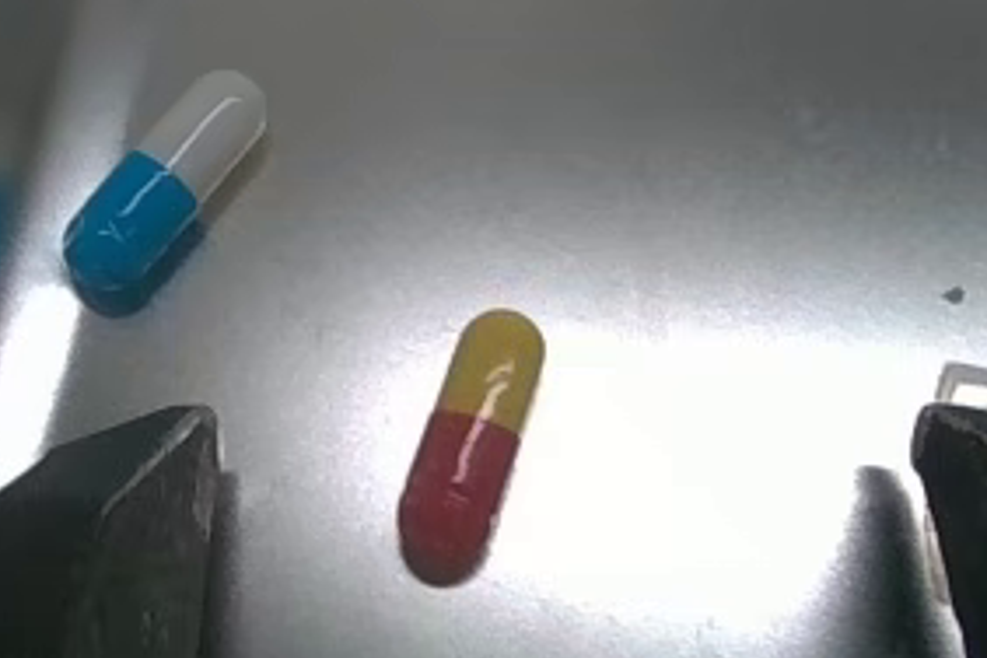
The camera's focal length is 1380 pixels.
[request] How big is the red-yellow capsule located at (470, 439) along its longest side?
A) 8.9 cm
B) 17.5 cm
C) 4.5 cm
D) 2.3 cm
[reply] D
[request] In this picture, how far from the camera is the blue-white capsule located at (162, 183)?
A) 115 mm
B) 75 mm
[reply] A
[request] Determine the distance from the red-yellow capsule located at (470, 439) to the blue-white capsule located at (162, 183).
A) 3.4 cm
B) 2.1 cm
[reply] A
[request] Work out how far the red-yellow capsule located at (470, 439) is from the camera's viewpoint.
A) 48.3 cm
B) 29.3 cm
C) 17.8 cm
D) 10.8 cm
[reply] D
